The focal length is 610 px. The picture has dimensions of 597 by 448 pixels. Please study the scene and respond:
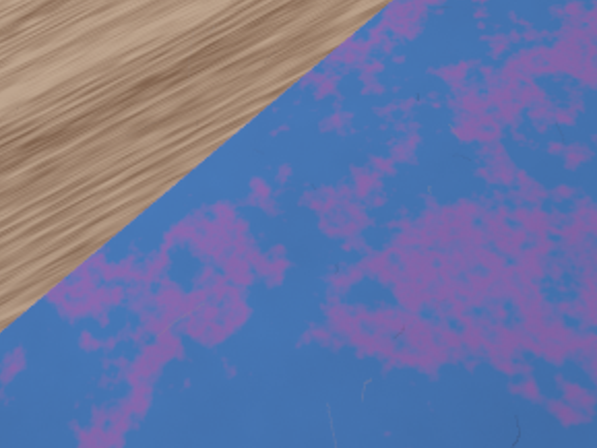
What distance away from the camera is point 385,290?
0.218 metres

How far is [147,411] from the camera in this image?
20.3 cm

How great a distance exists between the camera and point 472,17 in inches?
10.64

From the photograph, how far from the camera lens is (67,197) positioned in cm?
24.2

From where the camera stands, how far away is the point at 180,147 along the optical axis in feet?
0.820

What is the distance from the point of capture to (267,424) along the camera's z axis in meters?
0.200

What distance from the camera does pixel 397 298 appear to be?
0.710 ft
